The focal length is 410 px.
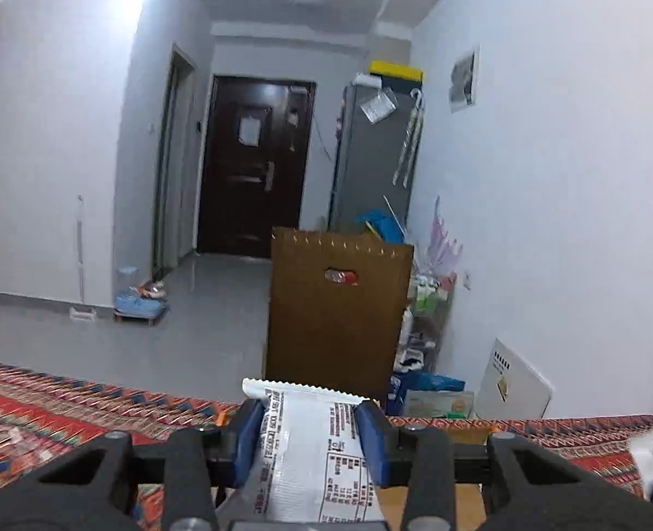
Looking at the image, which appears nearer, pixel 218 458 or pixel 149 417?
pixel 218 458

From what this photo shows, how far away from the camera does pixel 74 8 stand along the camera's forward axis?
198.7cm

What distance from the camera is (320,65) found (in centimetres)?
427.5

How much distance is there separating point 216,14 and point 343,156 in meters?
2.372

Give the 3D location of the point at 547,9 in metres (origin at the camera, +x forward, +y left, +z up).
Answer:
(1.174, -0.850, 1.010)

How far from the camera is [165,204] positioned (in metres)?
3.574

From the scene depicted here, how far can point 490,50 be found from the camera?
1707mm

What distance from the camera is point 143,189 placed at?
288.6 cm

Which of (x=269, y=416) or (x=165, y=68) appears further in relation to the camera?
(x=165, y=68)

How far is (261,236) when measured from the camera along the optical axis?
15.345 ft

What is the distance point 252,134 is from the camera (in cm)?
441.6

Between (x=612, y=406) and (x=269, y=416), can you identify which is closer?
(x=269, y=416)

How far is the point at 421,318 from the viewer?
6.804ft

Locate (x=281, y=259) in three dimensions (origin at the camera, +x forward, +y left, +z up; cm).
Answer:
(110.4, 12.1, 1.8)

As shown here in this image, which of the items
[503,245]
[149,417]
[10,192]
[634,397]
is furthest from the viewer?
[10,192]

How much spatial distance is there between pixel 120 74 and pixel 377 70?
1.839 meters

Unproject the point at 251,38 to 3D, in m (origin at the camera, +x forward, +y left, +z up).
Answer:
(4.088, 0.809, 2.603)

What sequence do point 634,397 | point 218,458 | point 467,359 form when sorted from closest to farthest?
1. point 218,458
2. point 634,397
3. point 467,359

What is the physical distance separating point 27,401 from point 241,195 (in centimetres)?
426.8

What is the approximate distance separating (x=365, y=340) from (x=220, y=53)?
4.211 meters

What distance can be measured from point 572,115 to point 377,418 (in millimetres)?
1375

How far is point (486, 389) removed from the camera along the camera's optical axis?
4.823ft

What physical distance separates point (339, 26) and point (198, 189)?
7.890 feet
